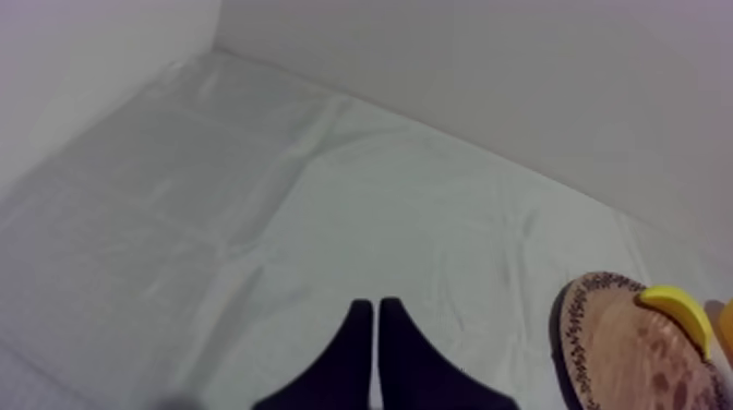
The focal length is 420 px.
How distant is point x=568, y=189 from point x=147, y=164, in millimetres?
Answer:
560 mm
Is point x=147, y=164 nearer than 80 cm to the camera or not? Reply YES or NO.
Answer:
YES
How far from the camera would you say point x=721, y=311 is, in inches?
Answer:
18.3 in
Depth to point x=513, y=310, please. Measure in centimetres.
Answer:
37.4 cm
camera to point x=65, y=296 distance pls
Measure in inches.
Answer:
10.6 in
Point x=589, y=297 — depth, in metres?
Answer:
0.398 m
